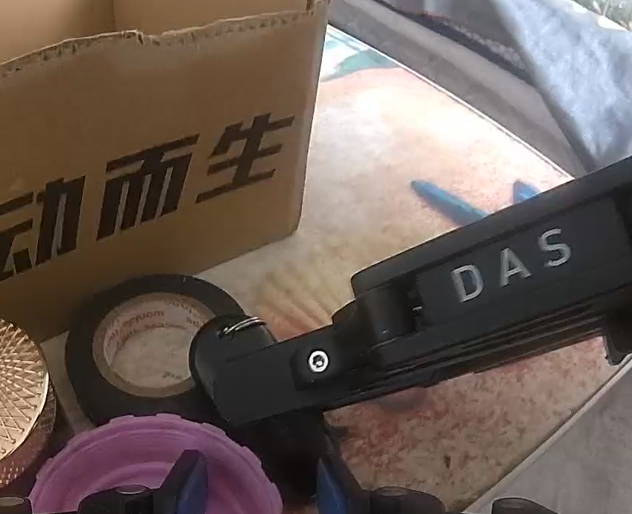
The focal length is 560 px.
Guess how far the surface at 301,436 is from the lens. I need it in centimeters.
14.9 cm
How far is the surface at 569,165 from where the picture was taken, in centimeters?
37.2 cm
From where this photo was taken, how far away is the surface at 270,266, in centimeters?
23.6 cm
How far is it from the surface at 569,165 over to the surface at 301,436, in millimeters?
314 mm
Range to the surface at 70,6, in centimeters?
30.6 cm
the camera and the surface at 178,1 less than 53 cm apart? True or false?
True
